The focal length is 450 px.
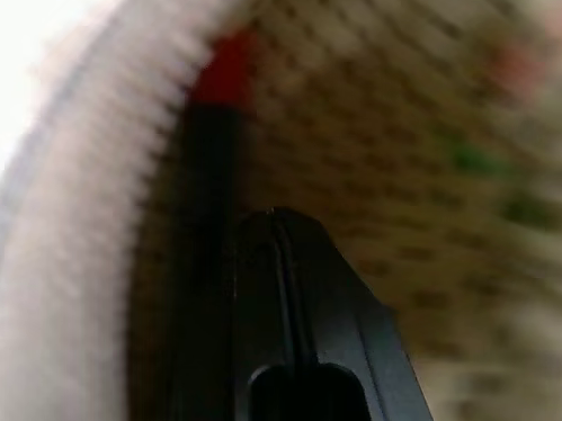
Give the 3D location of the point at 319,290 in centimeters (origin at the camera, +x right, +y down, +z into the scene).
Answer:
(0.6, 1.2, 6.7)

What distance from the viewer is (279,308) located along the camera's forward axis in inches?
2.53

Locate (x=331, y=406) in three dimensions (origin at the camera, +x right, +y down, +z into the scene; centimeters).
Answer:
(0.7, 2.6, 6.0)

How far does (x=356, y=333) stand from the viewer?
63 mm

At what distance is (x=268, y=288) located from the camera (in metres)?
0.066

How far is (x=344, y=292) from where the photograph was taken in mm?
68

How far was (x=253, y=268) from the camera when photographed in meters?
0.068

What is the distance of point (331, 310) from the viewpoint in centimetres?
6.5

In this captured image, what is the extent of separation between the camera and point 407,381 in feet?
0.196

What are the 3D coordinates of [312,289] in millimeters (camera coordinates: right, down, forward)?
(5, 12, 67)

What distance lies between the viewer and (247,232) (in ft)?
0.241

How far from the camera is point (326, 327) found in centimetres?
6.3
